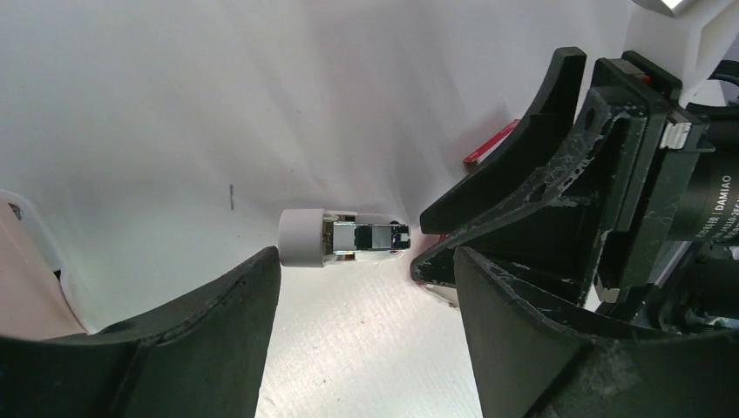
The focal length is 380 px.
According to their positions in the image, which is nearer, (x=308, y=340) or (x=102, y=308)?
(x=102, y=308)

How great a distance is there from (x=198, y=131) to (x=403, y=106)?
0.12 metres

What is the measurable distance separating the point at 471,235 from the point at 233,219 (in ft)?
0.38

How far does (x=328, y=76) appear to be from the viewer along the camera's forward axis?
21.6 centimetres

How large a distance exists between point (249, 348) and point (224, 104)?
128mm

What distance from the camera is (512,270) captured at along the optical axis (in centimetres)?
16.8

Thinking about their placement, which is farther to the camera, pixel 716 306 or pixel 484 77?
pixel 716 306

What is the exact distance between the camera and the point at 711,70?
12.2cm

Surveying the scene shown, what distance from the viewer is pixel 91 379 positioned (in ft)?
0.17

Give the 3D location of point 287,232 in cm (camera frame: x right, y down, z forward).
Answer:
(-3.0, 0.7, 13.2)

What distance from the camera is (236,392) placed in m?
0.10

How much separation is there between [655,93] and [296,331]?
0.18 meters

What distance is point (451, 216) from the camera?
8.82 inches

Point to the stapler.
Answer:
(342, 238)

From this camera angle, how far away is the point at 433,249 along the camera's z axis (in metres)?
0.19

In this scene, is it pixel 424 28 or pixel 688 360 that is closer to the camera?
pixel 688 360

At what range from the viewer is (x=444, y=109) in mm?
259

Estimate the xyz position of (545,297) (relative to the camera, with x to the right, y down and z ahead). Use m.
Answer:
(0.043, 0.021, 0.093)
